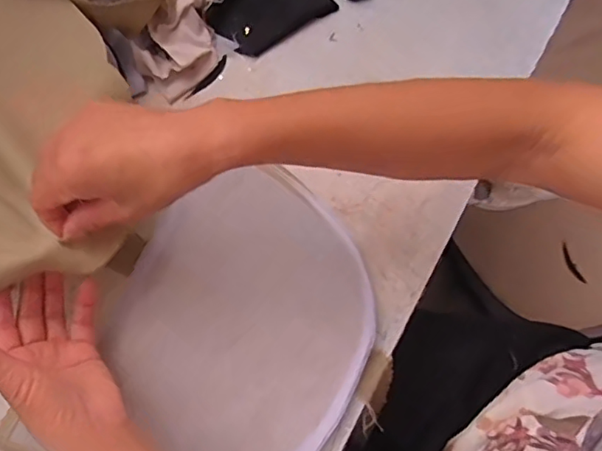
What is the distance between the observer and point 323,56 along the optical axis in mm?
534

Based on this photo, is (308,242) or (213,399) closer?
(213,399)

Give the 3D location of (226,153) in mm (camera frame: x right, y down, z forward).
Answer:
(-42, -39, 304)

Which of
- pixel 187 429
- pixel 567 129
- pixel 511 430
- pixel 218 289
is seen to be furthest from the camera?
pixel 511 430

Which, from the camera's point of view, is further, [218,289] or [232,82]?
[232,82]

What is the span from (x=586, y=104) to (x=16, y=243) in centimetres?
34.8

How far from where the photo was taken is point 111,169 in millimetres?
291

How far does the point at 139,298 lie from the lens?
1.385 ft

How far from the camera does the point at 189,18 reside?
1.665 feet

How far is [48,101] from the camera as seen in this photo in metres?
0.386

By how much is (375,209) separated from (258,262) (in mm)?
109

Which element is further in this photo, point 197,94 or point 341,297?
point 197,94

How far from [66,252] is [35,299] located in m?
0.071

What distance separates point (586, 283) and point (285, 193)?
53.5 centimetres

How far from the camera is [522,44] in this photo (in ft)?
1.773

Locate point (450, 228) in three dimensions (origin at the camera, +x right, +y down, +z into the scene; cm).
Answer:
(11.7, 0.2, 48.0)

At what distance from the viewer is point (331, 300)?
0.438 m

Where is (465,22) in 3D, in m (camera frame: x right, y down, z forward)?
(0.147, -0.188, 0.548)

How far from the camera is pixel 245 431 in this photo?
400mm

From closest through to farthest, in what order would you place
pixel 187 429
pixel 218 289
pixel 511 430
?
pixel 187 429
pixel 218 289
pixel 511 430

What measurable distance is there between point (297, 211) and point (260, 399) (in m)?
0.150

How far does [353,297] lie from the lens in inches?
17.33

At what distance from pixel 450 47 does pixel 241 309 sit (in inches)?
12.28
